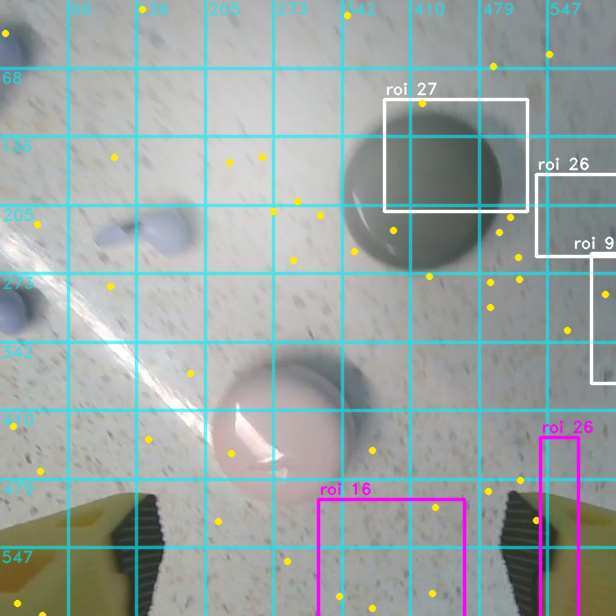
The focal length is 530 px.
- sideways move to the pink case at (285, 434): 1.4 cm to the left
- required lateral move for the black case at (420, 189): Right
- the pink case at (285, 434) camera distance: 17.4 cm
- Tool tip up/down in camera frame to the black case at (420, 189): Up
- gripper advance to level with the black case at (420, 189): 8.8 cm
